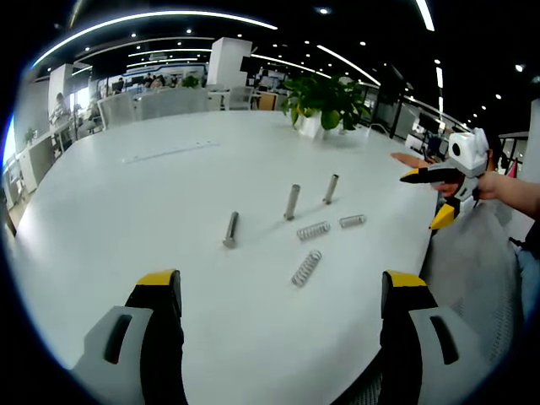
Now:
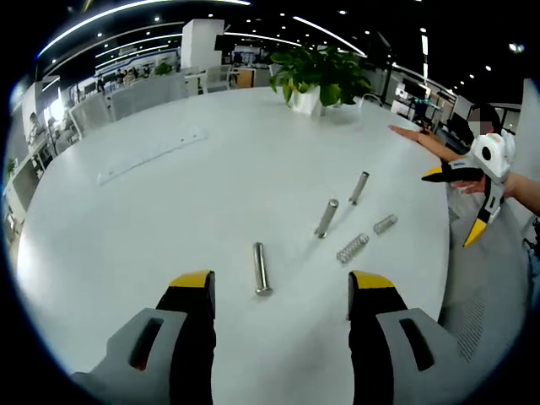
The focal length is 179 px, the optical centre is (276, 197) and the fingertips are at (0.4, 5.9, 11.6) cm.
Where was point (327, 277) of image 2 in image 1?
[285, 246]
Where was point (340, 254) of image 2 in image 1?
[299, 232]
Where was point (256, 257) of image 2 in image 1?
[231, 219]
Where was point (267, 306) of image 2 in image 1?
[229, 255]
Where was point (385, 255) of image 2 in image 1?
[346, 245]
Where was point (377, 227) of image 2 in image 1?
[343, 221]
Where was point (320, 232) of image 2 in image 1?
[288, 215]
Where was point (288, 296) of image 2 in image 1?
[249, 252]
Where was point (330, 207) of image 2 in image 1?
[293, 191]
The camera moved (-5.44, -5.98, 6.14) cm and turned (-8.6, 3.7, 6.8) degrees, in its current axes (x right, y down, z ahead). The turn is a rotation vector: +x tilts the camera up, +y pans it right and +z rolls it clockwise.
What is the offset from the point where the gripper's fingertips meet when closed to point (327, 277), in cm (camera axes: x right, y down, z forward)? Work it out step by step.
Match in image 1: (285, 246)
Lens distortion: too large to triangulate
Depth by eye ~ 18.2 cm
Right of the camera ~ 5.8 cm
Down from the camera ~ 9.0 cm
From the fingertips = (right, down, depth) - fingertips = (5.8, 9.0, 18.2) - (0.4, 5.9, 11.6) = (5.4, 3.1, 6.6) cm
Between the fingers? no
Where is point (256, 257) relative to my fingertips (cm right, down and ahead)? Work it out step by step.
Match in image 1: (231, 219)
Lens distortion: small
Corrected for the turn = (231, 219) rotated by (8.6, -3.7, -6.8) degrees = (220, 198)
Disparity in y = 198 - 257 = -59 px
Pixels from centre = 198 - 197 = 1 px
Depth = (focal length * move down - pixels from centre * move ahead) / disparity = (179 * (-5.98) - 1 * 6.14) / (-59) = (-1070.42 - 6.14) / (-59) = -1076.56 / (-59) = 18.2 cm
Right of the camera ~ -2.2 cm
Down from the camera ~ 6.4 cm
From the fingertips = (right, down, depth) - fingertips = (-2.2, 6.4, 18.2) - (0.4, 5.9, 11.6) = (-2.6, 0.5, 6.6) cm
Between the fingers? no
